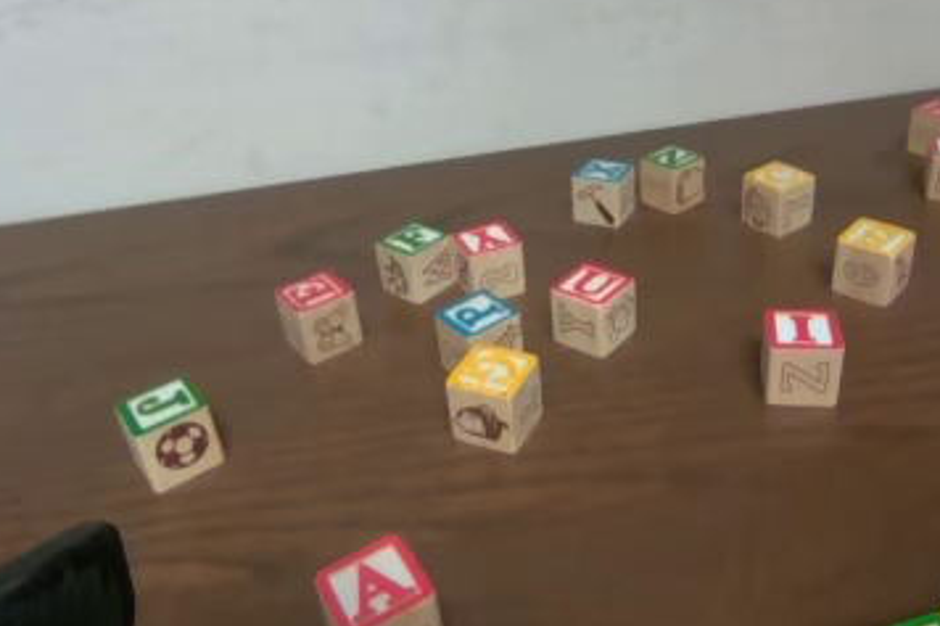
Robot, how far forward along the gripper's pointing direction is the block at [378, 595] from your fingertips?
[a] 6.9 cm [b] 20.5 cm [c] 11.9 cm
[c]
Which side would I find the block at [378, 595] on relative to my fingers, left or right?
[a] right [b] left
[b]
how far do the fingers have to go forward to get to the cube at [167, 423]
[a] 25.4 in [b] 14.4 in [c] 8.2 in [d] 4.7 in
[c]
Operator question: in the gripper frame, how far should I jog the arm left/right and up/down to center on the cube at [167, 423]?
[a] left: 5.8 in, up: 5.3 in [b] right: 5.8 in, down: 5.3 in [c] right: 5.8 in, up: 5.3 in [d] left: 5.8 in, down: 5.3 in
[d]
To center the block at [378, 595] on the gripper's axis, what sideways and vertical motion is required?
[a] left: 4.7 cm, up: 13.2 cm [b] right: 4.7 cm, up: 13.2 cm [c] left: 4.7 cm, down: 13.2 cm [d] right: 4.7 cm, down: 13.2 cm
[c]
